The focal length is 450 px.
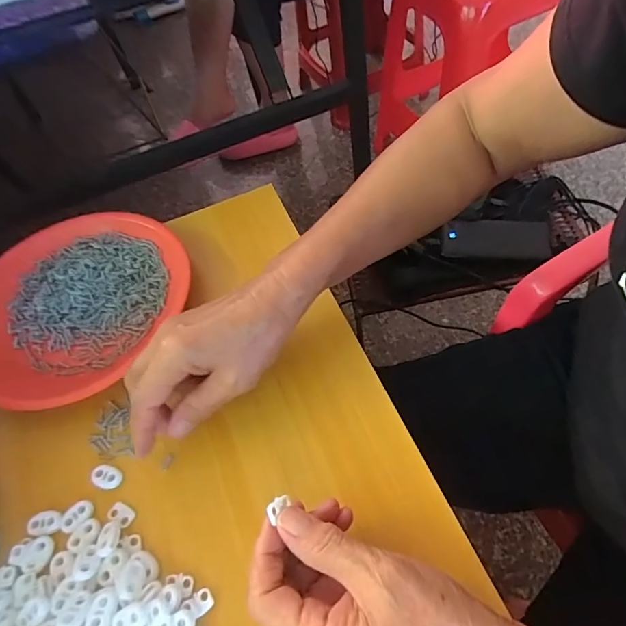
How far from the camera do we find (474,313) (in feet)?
3.13

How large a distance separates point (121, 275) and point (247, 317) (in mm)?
178

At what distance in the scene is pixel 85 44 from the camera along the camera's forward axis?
1336mm

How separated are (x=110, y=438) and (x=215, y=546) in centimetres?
11.9

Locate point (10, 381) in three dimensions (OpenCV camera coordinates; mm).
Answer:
(-238, 54, 380)

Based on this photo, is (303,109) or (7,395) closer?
(7,395)

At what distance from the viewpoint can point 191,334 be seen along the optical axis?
0.30 m

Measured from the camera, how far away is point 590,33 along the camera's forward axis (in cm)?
22.9

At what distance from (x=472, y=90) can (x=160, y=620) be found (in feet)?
1.36

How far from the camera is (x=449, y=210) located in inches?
14.60

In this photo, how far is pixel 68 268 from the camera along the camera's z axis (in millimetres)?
430

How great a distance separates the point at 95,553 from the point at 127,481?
48 mm

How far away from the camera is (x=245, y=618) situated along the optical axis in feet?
0.91

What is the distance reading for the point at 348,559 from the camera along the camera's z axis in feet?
0.75

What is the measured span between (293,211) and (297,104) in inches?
21.18

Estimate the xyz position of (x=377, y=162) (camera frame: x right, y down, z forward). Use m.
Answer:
(0.053, -0.121, 0.356)

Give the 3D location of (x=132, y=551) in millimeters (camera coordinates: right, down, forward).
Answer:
(-118, 157, 308)

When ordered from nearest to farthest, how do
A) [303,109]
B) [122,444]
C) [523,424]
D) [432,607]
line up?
[432,607]
[122,444]
[523,424]
[303,109]

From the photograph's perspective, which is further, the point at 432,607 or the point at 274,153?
the point at 274,153

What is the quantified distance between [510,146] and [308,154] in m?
1.06

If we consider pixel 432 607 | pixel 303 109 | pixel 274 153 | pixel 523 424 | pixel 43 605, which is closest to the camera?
pixel 432 607

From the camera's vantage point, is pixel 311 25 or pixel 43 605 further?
pixel 311 25

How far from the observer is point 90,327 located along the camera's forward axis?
0.41m
